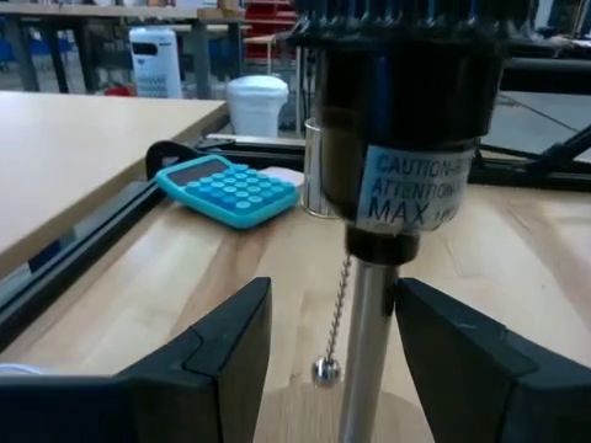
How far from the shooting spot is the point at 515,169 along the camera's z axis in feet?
1.874

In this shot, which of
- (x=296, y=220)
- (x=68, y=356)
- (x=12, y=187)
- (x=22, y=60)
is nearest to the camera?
(x=68, y=356)

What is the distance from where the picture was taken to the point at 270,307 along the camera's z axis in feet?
0.325

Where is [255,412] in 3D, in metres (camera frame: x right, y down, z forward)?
(-0.009, 0.042, 0.087)

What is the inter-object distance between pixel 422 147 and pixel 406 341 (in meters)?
0.049

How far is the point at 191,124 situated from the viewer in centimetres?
82.7

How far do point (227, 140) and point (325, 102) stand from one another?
1.980 ft

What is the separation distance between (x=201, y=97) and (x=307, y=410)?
2.390 m

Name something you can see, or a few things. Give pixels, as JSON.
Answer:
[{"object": "small bead chain", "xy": [335, 323]}]

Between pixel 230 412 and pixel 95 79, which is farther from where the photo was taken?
pixel 95 79

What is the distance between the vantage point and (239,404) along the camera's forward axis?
0.072m

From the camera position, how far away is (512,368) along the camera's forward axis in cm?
6.0

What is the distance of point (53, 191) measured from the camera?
50.1 cm

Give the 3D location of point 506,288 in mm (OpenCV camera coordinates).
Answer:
(189, 60, 353)

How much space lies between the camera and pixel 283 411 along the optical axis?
23.6 centimetres

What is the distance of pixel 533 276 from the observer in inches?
14.61

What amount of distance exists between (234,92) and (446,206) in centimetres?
244.8

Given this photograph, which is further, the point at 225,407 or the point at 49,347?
the point at 49,347
